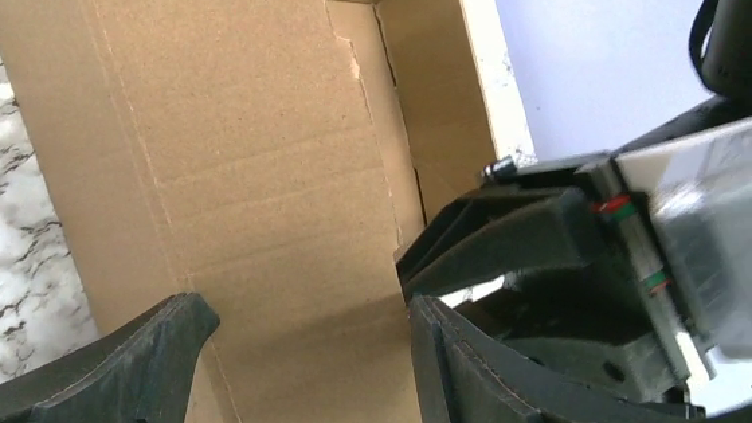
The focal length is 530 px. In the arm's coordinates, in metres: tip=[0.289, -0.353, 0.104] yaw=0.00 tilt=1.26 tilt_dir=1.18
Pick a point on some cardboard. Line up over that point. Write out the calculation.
Cardboard: at (249, 87)
Where the gripper would land: (301, 308)
Offset right in the picture: about -0.025 m
Offset up in the picture: about 0.057 m
Picture right, in the arm's axes = (cos(yaw), sin(yaw)) = (cos(0.00), sin(0.00)) = (1.000, 0.000)
Picture up, in the arm's axes = (-sin(yaw), cos(yaw)) = (0.000, 1.000)
Move = offset right * picture right + offset up * picture up = -0.025 * (1.000, 0.000) + 0.057 * (0.000, 1.000) = (-0.025, 0.057) m
Target = tip + move = (0.289, -0.353) + (-0.025, 0.057) = (0.264, -0.296) m
Length of the move = sqrt((-0.025)^2 + 0.057^2) = 0.062 m
Lined up already (within 0.02 m)? 0.062 >= 0.02, so no
